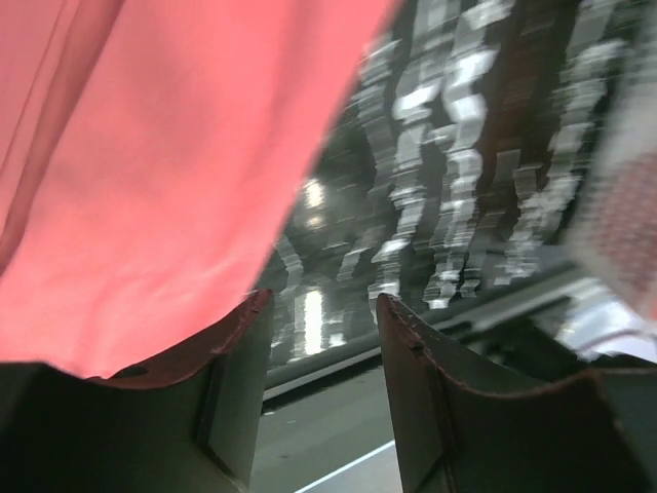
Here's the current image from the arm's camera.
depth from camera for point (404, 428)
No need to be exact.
It's about 10cm away.
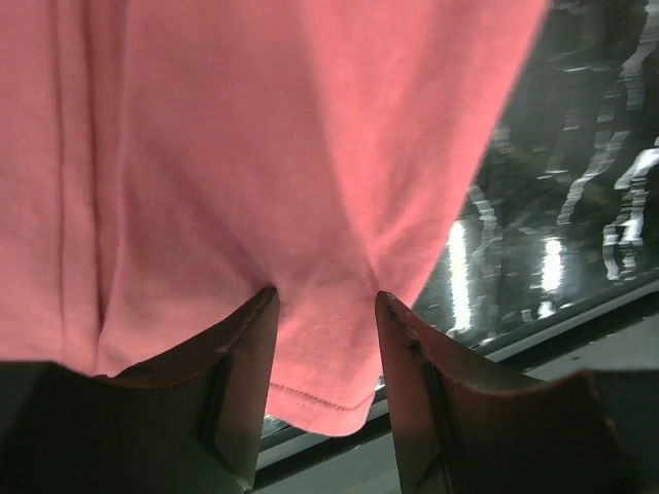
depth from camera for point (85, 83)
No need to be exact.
It's about 10cm away.
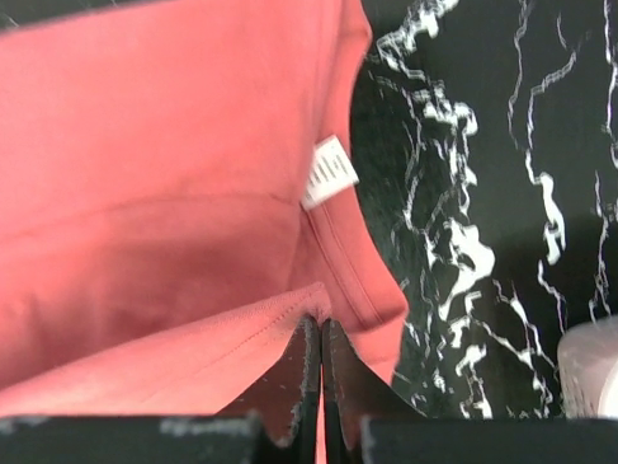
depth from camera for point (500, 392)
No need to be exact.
It's about 30cm away.
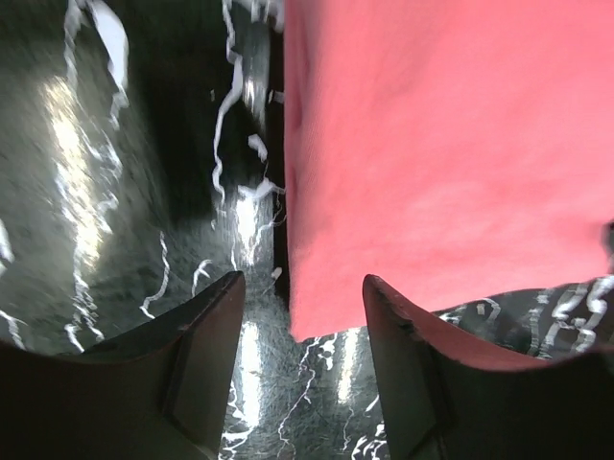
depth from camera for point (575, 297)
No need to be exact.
It's about 31cm away.
